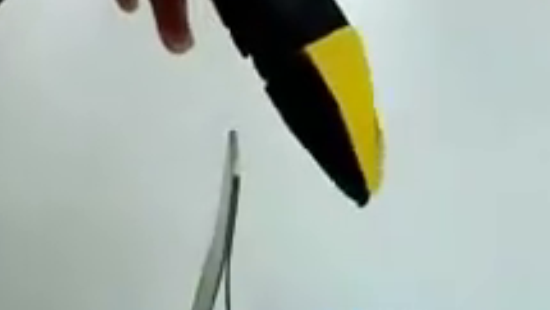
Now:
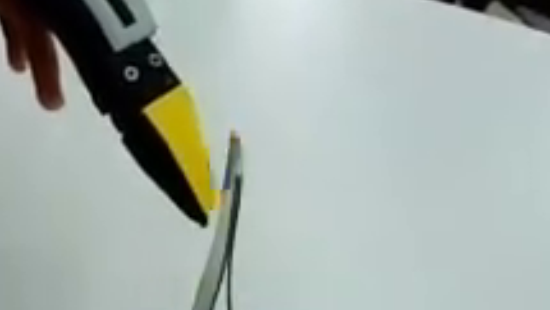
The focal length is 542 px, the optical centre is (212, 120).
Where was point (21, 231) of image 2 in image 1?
[118, 194]
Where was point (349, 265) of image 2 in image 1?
[470, 227]
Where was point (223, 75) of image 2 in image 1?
hidden
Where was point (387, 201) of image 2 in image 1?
[497, 161]
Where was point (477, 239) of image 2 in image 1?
out of view
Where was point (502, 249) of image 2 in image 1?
out of view
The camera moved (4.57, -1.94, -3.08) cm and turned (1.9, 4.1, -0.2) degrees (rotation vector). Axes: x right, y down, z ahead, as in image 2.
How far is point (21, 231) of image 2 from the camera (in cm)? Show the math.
In image 1: (118, 194)
Lens distortion: too large to triangulate
Estimated depth ≈ 31.5 cm
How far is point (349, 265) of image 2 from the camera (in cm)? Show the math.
In image 1: (470, 227)
Lens distortion: too large to triangulate
Estimated depth ≈ 33.9 cm
